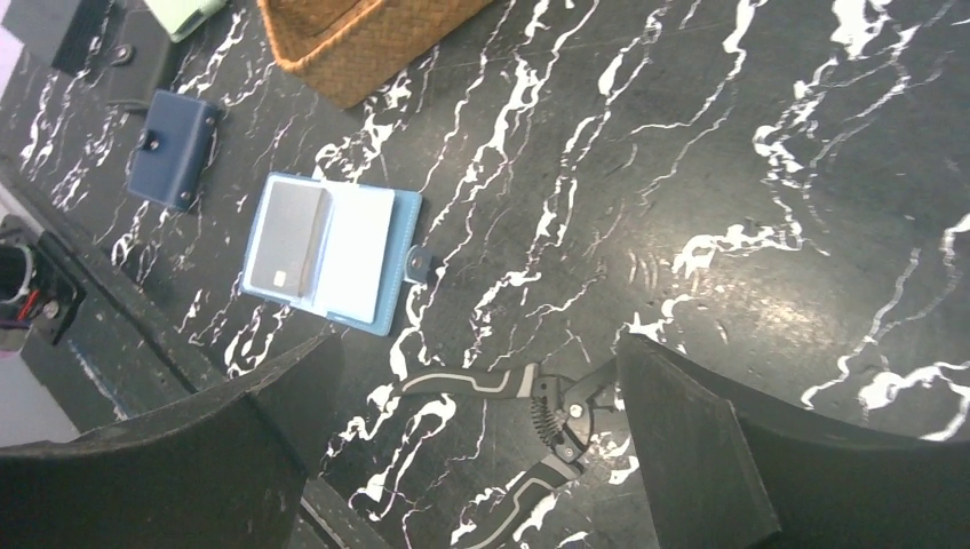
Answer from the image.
> Do you know how wide the card holder @ column 326, row 248 is in inches?
About 4.0 inches across.
> Tell me the distance from the viewpoint to the card holder @ column 326, row 248. In inches, please.
The camera is 14.6 inches from the card holder @ column 326, row 248.
